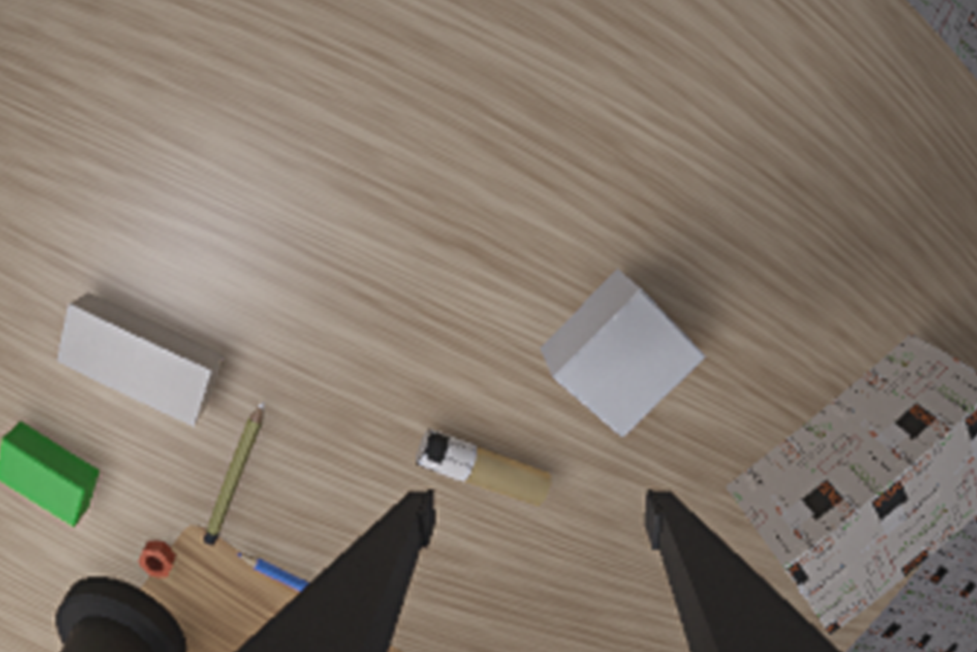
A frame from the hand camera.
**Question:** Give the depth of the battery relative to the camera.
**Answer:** It's 0.296 m away.

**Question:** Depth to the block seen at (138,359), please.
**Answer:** Depth: 0.248 m.

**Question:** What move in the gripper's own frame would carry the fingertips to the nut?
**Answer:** Roughly 0.220 m left, 0.104 m down and 0.113 m forward.

